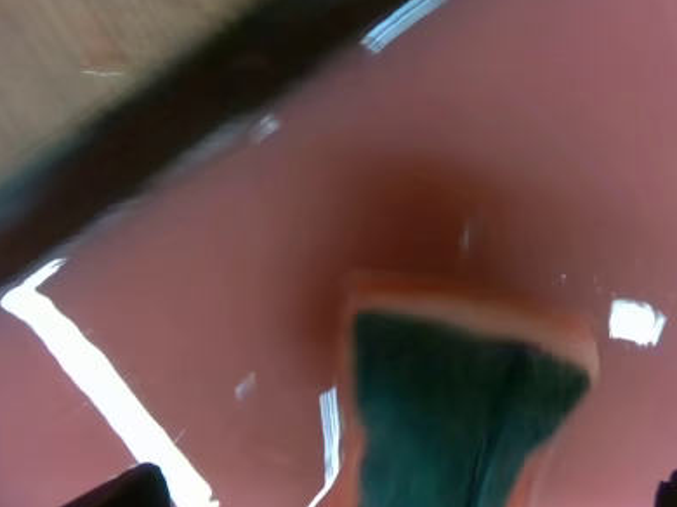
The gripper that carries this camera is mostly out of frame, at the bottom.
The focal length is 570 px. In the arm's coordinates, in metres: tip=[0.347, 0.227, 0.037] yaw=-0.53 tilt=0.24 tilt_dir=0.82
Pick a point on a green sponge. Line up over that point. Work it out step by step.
Green sponge: at (441, 448)
Spot straight below the gripper: (406, 459)
Offset right in the picture ≈ 0.006 m
Offset up in the picture ≈ 0.002 m
Picture right, in the arm's axes = (cos(yaw), sin(yaw)) = (cos(-0.53), sin(-0.53)) = (0.863, -0.506)
Picture up, in the arm's axes = (-sin(yaw), cos(yaw)) = (0.506, 0.863)
Move = offset right · picture right + offset up · picture up = 0.006 · (0.863, -0.506) + 0.002 · (0.506, 0.863) = (0.006, -0.001) m
New position = tip + move = (0.347, 0.227) + (0.006, -0.001) = (0.353, 0.226) m
Distance to move = √(0.006² + (-0.001)²) = 0.006 m
Lined up before the move (within 0.02 m)? 0.006 < 0.02, so yes
